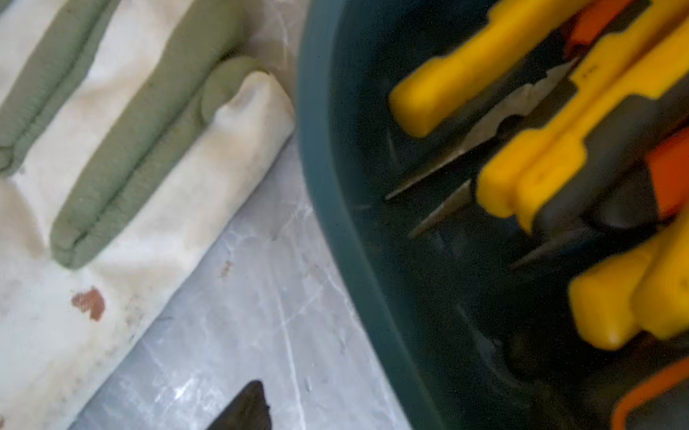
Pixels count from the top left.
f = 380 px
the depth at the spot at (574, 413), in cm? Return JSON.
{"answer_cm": 7.7}
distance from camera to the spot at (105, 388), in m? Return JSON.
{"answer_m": 0.146}
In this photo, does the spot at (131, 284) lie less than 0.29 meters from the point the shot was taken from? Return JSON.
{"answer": true}
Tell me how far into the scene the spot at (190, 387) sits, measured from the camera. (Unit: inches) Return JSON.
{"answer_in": 5.7}
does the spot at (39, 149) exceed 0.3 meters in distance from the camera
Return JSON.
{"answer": false}
